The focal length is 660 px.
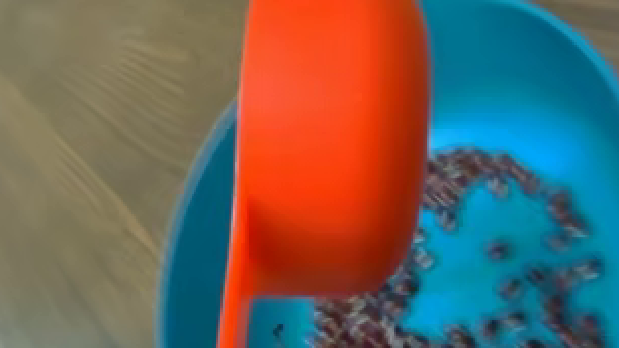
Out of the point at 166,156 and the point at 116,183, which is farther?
the point at 116,183

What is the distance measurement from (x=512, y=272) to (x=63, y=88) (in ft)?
1.703

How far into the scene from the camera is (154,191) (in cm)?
45.1

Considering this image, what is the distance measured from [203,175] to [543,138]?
12.3 cm

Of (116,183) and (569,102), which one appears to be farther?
(116,183)

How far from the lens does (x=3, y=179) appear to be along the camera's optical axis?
0.639 metres

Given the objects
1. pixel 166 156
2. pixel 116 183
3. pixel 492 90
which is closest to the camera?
pixel 492 90

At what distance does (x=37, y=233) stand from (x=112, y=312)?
158 mm

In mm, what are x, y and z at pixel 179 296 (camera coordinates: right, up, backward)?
(-49, -46, -242)

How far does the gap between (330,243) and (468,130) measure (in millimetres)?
168

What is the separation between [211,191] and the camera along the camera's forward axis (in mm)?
257

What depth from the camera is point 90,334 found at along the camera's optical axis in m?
0.437

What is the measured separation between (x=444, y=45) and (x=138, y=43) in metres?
0.389

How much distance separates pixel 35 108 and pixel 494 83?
0.549 meters

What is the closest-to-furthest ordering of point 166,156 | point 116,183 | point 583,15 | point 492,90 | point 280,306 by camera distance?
1. point 492,90
2. point 280,306
3. point 583,15
4. point 166,156
5. point 116,183

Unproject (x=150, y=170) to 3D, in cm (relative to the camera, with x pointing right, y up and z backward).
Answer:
(-11.5, 0.2, -46.6)

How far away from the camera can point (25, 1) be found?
2.668 feet

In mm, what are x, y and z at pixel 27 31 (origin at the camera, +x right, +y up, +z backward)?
(-343, 173, -764)

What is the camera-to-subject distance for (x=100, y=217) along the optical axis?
488 millimetres

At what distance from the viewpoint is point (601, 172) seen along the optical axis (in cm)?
21.0

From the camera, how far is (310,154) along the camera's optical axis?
92 millimetres

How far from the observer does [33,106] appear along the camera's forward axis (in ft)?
2.160

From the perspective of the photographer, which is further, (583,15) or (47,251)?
(47,251)
